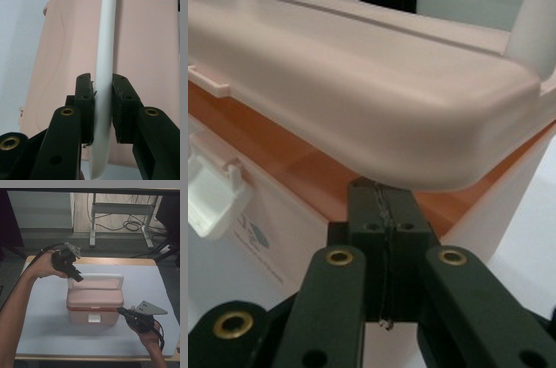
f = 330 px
Of the latch @ 207,195 and the raised lid @ 345,85, which has the smaller depth? Reply in plain English.

the raised lid

Of the surface at 380,244 and the surface at 236,168, which has the smaller depth? Reply in plain English.

the surface at 380,244

Of the surface at 262,201 and the surface at 205,41, which has the smaller depth? Reply in plain English.

the surface at 205,41

Of the surface at 240,299 and the surface at 213,88, which has the smaller depth? Reply in plain English.

the surface at 213,88

What distance is the surface at 359,206 from the camera at? Reply in plain English.

The camera is 91 millimeters from the surface at 359,206.

Tell me how far it is between the raised lid @ 345,85 and the latch @ 207,195. Reply in plain English.

Somewhere around 109 millimeters.

